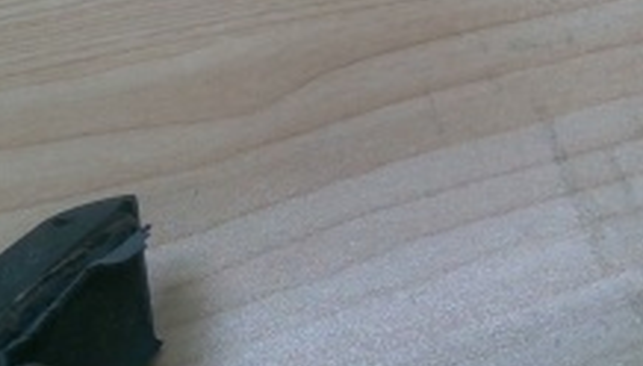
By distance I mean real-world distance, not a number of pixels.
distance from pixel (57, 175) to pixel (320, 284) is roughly 51 millimeters
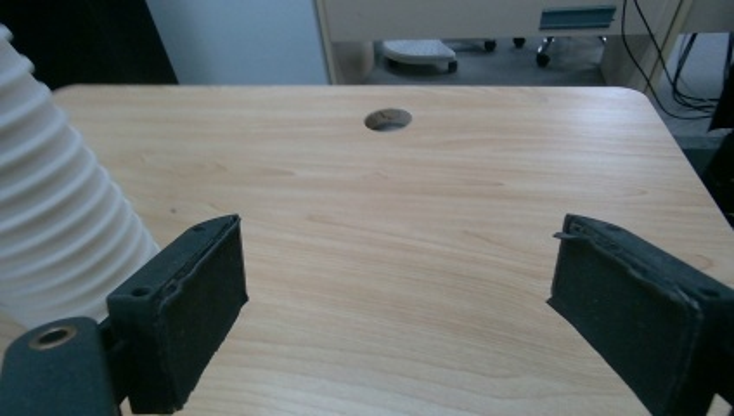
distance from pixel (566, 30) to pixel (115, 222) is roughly 1444 millimeters
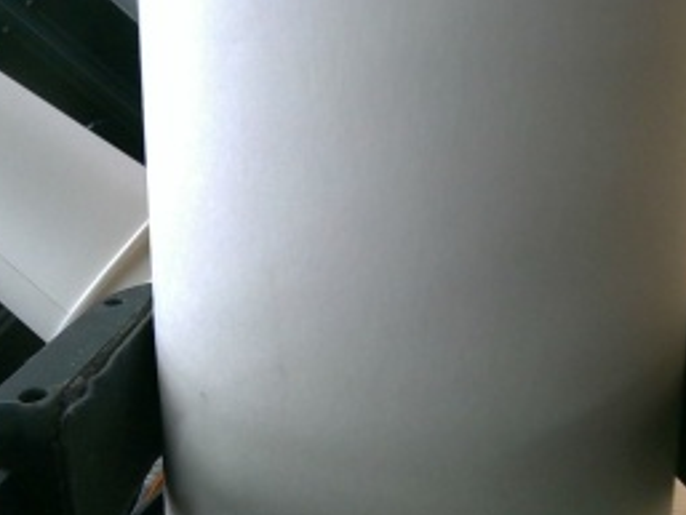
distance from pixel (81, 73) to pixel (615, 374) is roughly 1826 millimeters
